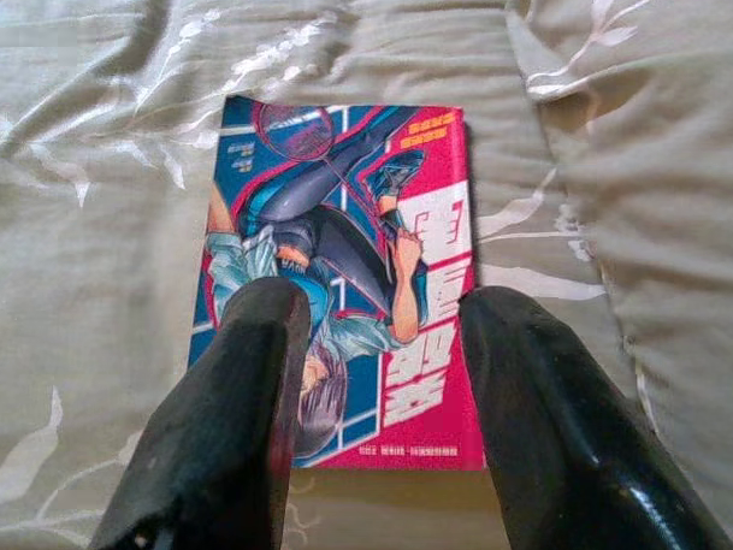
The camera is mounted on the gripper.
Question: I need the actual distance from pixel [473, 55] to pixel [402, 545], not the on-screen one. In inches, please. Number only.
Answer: 11.2

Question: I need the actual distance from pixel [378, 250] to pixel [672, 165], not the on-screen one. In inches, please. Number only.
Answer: 5.4

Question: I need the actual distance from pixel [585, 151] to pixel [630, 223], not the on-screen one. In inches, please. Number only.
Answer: 1.8

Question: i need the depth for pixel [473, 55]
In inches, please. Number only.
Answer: 12.1

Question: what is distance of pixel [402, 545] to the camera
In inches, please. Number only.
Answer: 9.1

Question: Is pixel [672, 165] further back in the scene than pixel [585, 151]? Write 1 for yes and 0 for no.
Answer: 0

